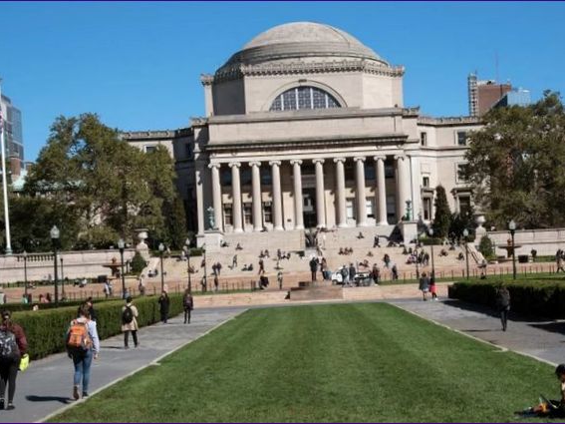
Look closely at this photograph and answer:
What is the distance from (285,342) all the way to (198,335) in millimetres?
6776

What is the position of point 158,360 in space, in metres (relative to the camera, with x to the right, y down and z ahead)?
(-3.22, 3.86, 25.72)

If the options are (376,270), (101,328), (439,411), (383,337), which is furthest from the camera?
(376,270)

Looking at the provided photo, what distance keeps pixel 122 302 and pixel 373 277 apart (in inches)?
1163

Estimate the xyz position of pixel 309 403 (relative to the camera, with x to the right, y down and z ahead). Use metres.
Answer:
(0.45, 3.20, 16.48)

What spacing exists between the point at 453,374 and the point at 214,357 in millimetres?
7818

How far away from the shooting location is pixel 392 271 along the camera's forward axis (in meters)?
73.0

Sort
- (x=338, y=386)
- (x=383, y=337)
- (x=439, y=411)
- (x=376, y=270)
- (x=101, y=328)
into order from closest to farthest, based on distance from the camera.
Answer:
1. (x=439, y=411)
2. (x=338, y=386)
3. (x=383, y=337)
4. (x=101, y=328)
5. (x=376, y=270)

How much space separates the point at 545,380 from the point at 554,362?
10.2 ft

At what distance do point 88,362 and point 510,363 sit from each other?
29.9 ft

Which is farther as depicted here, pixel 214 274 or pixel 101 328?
pixel 214 274

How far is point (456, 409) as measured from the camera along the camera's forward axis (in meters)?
15.4

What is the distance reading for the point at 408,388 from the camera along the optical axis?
702 inches

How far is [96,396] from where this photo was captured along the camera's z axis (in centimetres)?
1838

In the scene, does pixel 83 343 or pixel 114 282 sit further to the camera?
pixel 114 282

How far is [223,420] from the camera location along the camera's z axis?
15082mm

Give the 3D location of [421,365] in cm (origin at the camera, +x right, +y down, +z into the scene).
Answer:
(301, 334, 2138)

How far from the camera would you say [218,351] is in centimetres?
2726

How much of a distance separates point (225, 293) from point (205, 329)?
2563 cm

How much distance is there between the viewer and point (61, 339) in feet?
99.4

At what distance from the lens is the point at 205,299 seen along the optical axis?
199ft

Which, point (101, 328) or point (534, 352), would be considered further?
point (101, 328)

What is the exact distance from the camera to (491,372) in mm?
19940
